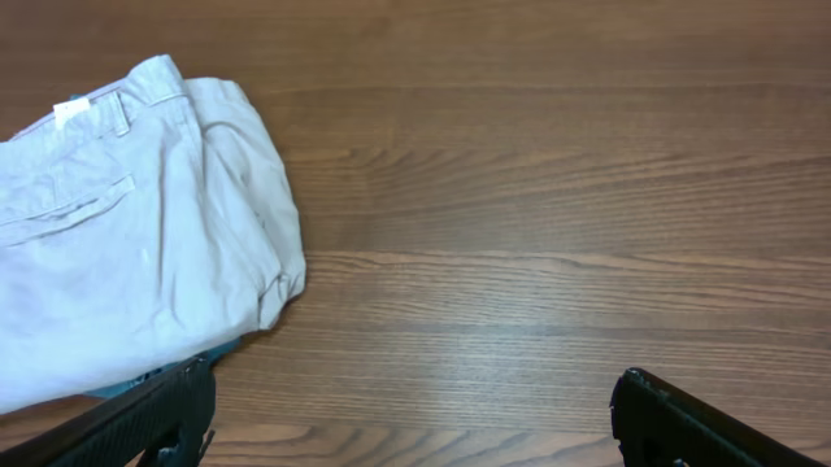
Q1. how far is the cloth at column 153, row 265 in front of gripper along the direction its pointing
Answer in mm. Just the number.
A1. 204

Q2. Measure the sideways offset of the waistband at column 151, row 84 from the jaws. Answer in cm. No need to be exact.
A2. 24 to the left

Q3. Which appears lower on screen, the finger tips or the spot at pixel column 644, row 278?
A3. the finger tips

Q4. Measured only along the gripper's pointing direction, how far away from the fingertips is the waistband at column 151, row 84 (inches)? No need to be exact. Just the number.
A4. 13

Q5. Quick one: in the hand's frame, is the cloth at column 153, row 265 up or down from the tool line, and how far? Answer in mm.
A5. 89 down

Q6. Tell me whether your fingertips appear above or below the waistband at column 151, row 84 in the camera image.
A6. below

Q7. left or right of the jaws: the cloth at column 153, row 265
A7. left

